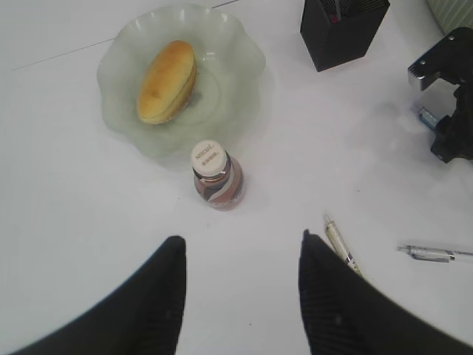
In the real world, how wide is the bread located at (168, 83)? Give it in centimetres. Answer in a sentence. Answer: To fit around the bread located at (168, 83), the fingers should spread 6.2 centimetres.
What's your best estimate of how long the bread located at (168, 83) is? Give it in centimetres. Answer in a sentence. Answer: The longest measurement of the bread located at (168, 83) is around 11.5 centimetres.
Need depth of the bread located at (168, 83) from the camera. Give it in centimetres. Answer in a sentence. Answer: The bread located at (168, 83) has a depth from the camera of 45.8 centimetres.
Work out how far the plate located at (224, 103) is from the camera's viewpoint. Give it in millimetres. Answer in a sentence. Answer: The distance between the lens and the plate located at (224, 103) is 513 millimetres.
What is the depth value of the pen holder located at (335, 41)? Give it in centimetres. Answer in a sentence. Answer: From the viewpoint of this photo, the pen holder located at (335, 41) is 45.3 centimetres away.
